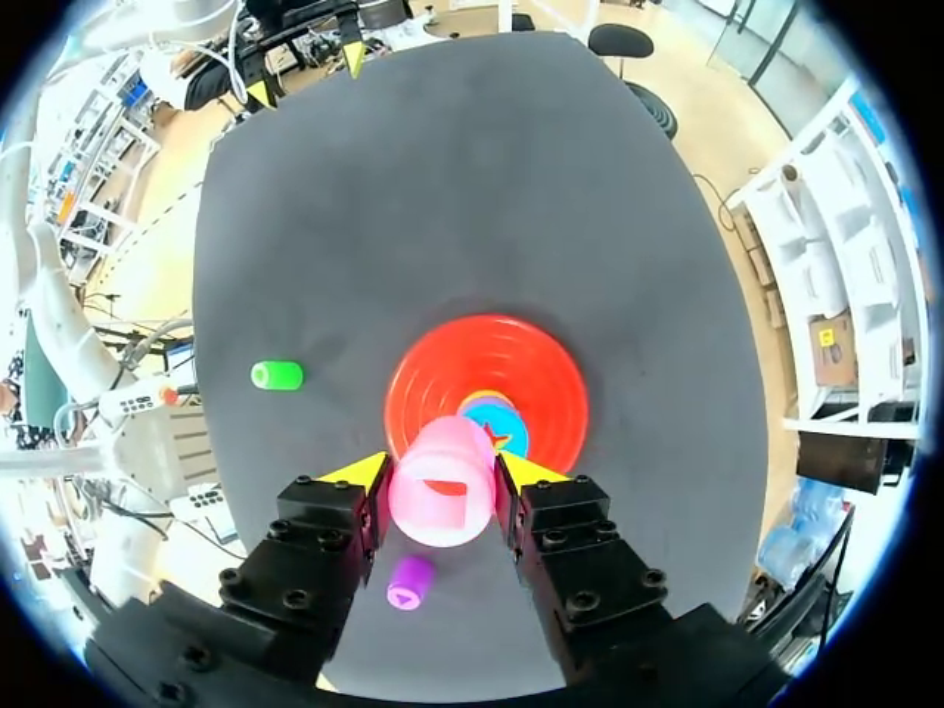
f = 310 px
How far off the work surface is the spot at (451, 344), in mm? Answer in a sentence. It's 20 mm up.
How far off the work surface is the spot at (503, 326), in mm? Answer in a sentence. Its height is 19 mm.
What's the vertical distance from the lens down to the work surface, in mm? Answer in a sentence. The camera is at 267 mm.
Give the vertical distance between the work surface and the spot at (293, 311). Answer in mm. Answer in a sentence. Its height is 0 mm.
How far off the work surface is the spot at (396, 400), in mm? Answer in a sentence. It's 21 mm up.
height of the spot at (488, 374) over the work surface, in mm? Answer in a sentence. Its height is 21 mm.
